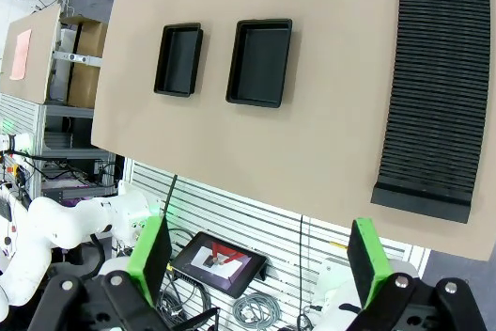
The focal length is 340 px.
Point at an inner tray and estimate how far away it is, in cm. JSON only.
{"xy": [259, 58], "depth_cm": 74.6}
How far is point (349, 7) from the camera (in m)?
0.637
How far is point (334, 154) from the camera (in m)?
0.647
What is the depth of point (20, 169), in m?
1.763
